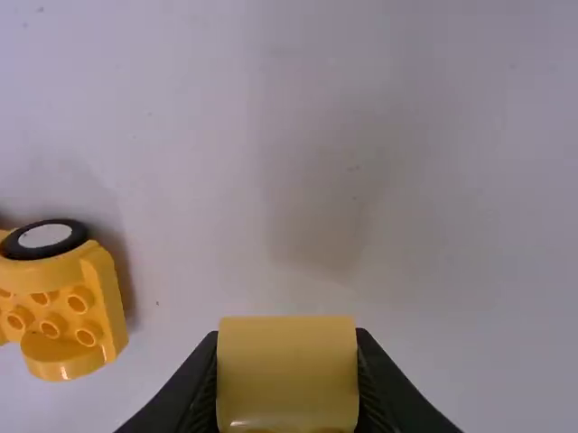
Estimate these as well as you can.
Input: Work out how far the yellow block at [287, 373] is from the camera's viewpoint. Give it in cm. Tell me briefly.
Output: About 7.6 cm.
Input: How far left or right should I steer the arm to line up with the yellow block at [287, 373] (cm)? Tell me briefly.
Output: For the yellow block at [287, 373]: 0.1 cm to the left.
